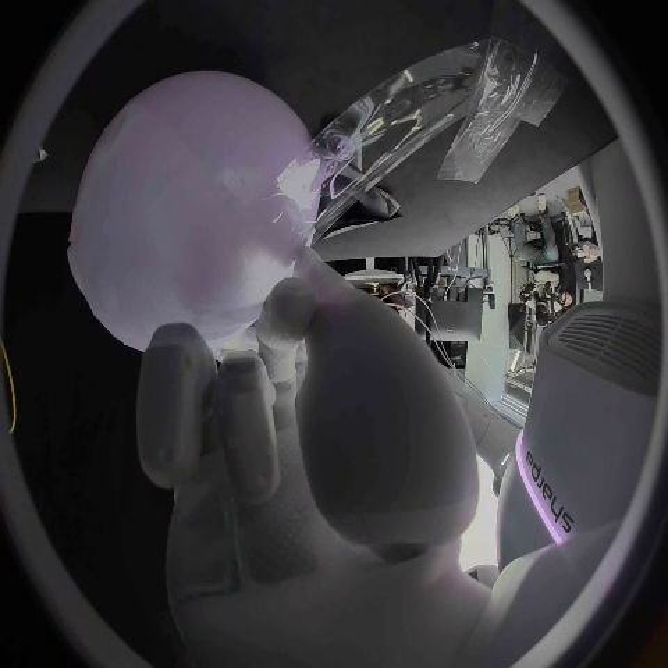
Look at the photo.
Prompt: Please tell me the depth of the point at <473, 164> as seen from the camera. (in centimeters)
Response: The depth is 14.1 cm.

Prompt: What's the 3D distance the point at <379, 149> to the point at <471, 294> in centimeters?
Response: It comes to 149.1 cm.

Prompt: Can you tell me which is farther away, the point at <457, 156> or the point at <379, 208>?
Response: It would be the point at <379, 208>.

Prompt: Measure the straight-line distance from the point at <473, 164> to the point at <446, 146>. (in centimeters)
Response: The distance is about 4.7 cm.

Prompt: Are the camera and the point at <471, 294> less than 300 cm apart?
Response: yes

Prompt: How far off is the point at <464, 196> from whoever took this picture in centimeters?
Response: 21.0 cm from the camera.

Prompt: Estimate the distance from the camera to the point at <446, 146>. (in centimeters)
Response: 13.0 cm.

Prompt: Estimate how far the point at <457, 156> lies from the point at <464, 196> in the physical scene. (in centimeters)
Response: About 9.8 cm apart.

